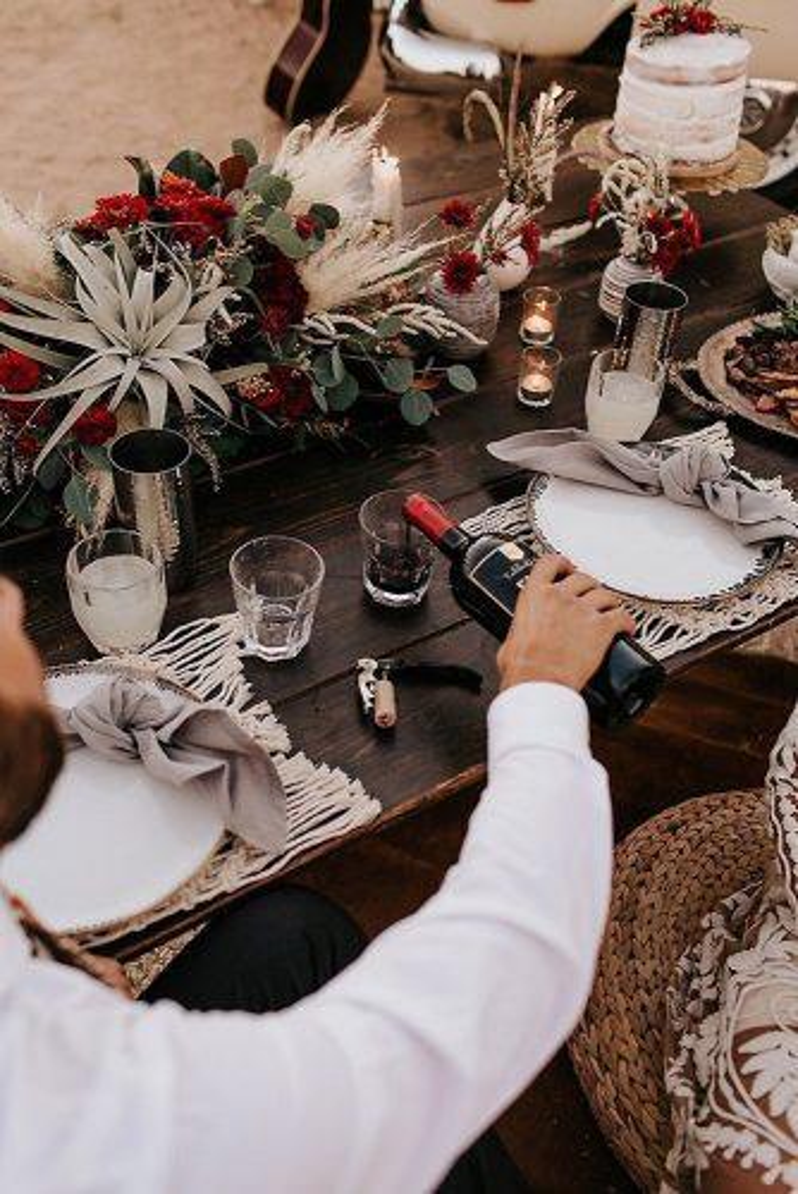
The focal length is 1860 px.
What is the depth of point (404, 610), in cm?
186.9
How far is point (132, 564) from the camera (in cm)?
177.9
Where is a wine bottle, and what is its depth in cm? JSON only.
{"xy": [498, 598], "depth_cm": 172.6}
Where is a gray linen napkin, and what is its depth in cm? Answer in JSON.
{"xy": [185, 753], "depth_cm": 163.0}
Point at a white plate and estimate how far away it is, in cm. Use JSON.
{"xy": [646, 543], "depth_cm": 191.3}
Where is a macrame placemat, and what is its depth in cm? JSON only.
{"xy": [299, 774], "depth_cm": 169.3}
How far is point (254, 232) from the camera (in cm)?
200.4
